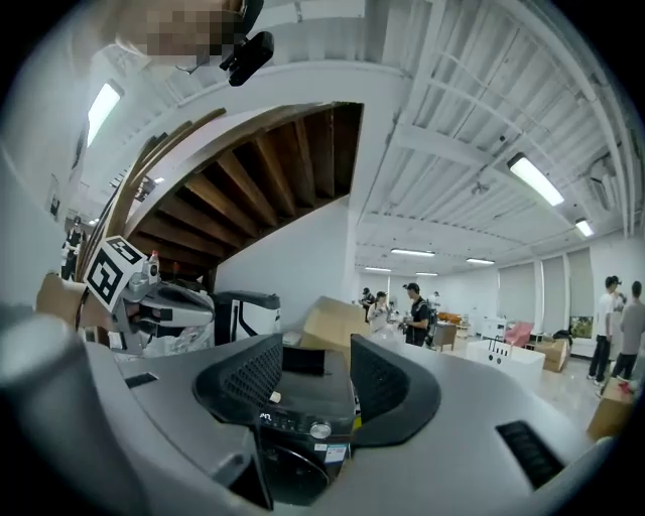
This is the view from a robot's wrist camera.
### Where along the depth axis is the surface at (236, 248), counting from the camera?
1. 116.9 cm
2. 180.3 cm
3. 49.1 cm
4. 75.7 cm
2

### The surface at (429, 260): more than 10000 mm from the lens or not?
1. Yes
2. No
2

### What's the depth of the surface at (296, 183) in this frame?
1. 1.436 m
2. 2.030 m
1

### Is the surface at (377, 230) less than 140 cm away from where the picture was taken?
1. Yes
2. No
2

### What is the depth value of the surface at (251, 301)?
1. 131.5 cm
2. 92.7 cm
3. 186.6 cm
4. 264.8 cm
1

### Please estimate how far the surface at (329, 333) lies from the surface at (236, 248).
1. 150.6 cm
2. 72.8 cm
1

